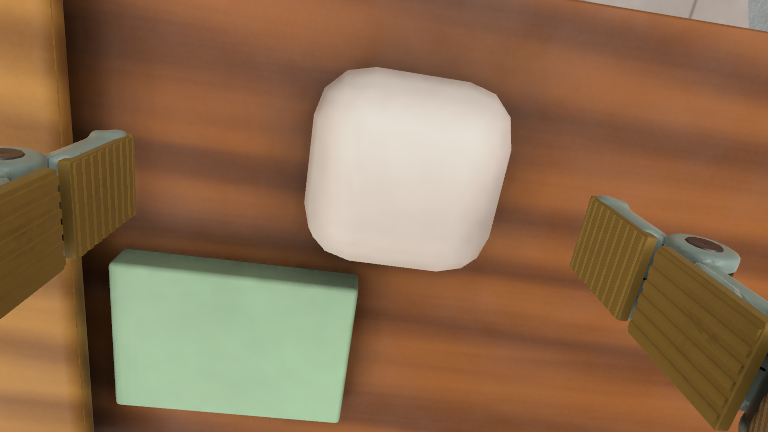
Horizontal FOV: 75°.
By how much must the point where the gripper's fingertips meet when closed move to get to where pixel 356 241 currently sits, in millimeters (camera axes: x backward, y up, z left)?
(-45, -17, 6)

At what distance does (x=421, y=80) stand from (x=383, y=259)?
89mm

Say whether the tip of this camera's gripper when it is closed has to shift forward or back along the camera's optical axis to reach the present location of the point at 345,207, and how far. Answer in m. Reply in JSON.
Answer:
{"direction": "forward", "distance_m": 0.038}

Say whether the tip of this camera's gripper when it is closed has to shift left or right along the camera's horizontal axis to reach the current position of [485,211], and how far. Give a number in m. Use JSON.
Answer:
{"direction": "right", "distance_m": 0.057}

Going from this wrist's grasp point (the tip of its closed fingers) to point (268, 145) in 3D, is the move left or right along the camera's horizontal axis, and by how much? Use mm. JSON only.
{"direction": "left", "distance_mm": 57}

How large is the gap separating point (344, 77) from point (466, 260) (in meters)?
0.108

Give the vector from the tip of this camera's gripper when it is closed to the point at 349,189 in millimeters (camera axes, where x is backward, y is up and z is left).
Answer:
(-34, 7, 9)

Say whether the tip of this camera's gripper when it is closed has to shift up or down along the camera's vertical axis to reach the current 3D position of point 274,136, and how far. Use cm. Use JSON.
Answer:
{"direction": "up", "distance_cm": 3.9}

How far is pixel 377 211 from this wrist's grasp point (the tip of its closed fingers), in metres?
0.038

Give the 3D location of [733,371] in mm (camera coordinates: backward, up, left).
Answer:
(-124, -38, -86)

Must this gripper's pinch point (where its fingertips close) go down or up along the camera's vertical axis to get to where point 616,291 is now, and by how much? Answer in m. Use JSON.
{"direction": "down", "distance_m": 0.031}

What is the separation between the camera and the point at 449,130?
226 mm

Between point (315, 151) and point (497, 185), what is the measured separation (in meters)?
0.089

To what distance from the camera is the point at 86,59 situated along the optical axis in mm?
260

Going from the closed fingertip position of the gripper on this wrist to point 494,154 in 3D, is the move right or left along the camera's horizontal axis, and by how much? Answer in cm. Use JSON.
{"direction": "right", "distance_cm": 5.8}

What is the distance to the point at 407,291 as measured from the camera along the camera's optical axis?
316 mm

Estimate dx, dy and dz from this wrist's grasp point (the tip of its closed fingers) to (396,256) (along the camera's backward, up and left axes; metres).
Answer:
(-0.050, -0.025, -0.013)

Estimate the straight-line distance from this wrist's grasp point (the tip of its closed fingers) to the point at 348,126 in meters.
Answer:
0.044

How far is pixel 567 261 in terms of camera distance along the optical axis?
0.313 meters

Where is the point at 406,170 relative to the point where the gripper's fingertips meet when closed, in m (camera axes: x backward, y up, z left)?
(-0.031, 0.016, -0.017)
